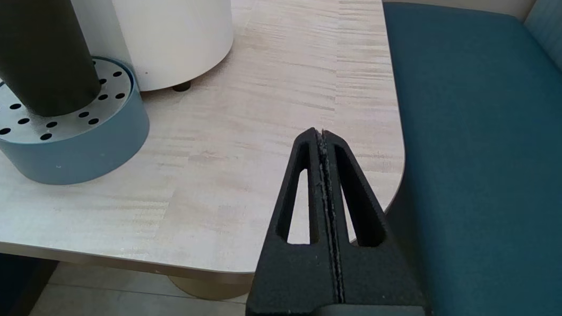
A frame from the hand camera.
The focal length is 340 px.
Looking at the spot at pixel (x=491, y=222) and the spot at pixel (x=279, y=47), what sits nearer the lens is the spot at pixel (x=279, y=47).
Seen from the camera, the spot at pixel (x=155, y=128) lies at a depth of 34 centimetres.
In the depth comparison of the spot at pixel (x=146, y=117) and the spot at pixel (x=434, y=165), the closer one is the spot at pixel (x=146, y=117).
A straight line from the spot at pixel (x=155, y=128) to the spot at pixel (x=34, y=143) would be 10 centimetres long.
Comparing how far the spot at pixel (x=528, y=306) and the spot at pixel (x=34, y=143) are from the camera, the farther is the spot at pixel (x=528, y=306).
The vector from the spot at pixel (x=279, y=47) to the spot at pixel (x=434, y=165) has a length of 42 centimetres.
